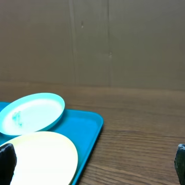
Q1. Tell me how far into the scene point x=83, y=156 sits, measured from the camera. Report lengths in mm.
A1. 337

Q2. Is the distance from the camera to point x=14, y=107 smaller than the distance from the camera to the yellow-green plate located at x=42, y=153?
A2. No

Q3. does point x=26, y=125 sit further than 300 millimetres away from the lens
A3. Yes

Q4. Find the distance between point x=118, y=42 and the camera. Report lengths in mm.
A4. 584

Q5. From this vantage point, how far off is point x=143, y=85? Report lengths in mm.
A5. 611

